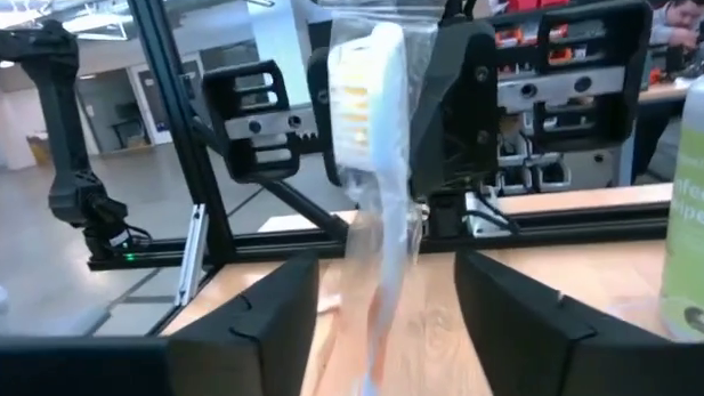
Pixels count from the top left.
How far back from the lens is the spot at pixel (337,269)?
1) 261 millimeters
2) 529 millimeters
2) 529 millimeters
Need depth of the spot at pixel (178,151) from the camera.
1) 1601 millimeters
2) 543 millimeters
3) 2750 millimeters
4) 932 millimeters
2) 543 millimeters
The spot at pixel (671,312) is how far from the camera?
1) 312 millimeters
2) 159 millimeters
1) 312 millimeters
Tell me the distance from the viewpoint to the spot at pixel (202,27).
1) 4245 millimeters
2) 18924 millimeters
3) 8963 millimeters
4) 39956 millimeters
1) 4245 millimeters
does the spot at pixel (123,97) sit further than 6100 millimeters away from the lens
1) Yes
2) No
2) No
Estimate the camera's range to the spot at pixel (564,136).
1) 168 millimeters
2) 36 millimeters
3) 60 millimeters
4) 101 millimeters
1) 168 millimeters
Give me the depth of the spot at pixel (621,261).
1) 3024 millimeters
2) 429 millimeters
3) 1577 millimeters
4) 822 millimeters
2) 429 millimeters
